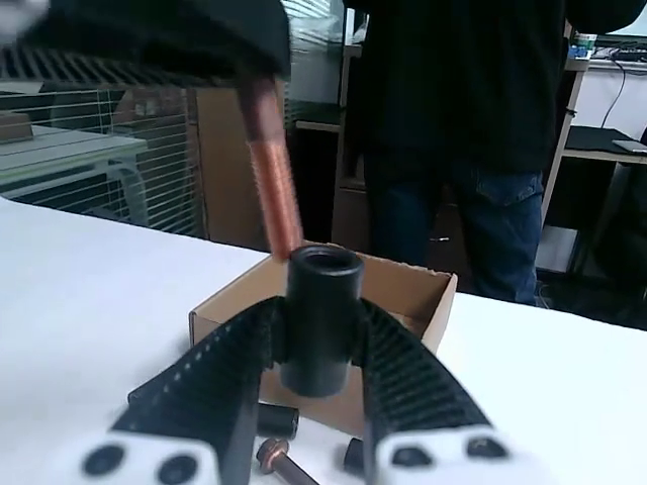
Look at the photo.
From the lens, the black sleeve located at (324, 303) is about 12 centimeters away.
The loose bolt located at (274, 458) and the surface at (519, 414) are 19 centimeters apart.
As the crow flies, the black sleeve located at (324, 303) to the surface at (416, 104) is 83 centimeters.
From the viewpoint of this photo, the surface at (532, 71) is 81 centimeters away.
